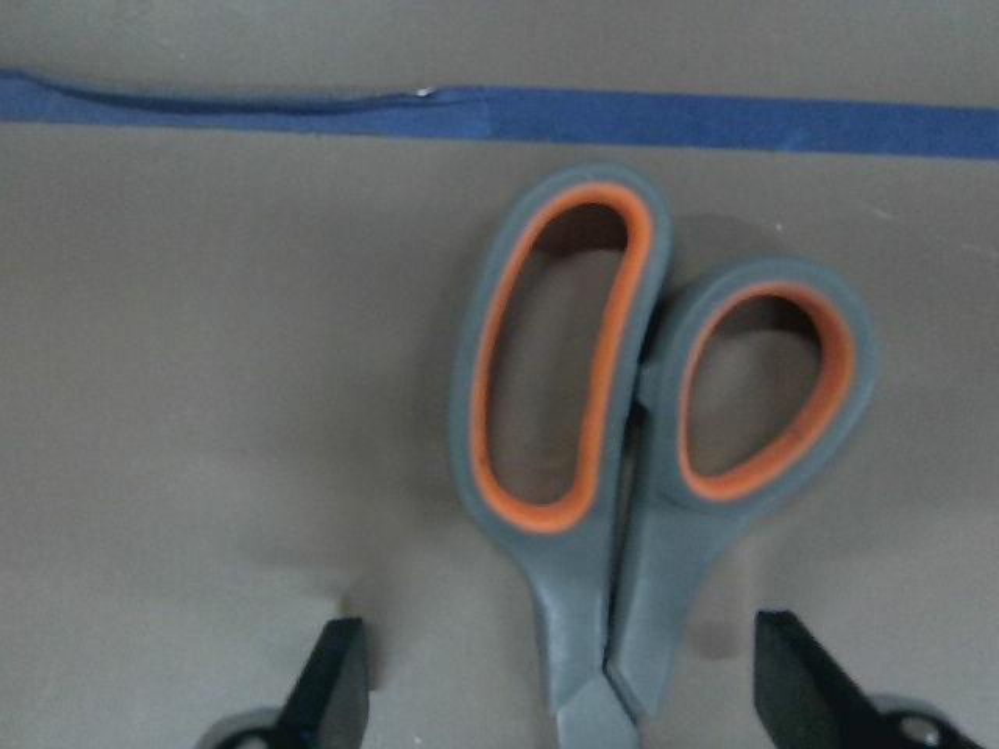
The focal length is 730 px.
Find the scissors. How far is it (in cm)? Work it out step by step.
Pixel: (604, 654)
Edge pixels: (457, 347), (735, 535)
Apparent size = √((735 - 457)² + (535 - 347)²) = 336 px
Actual size ≈ 6.6 cm
Depth = focal length · actual size / apparent size = 730 · 6.6 / 336 = 14.3 cm
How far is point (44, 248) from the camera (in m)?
0.135
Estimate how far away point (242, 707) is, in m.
0.146
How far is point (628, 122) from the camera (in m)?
0.139
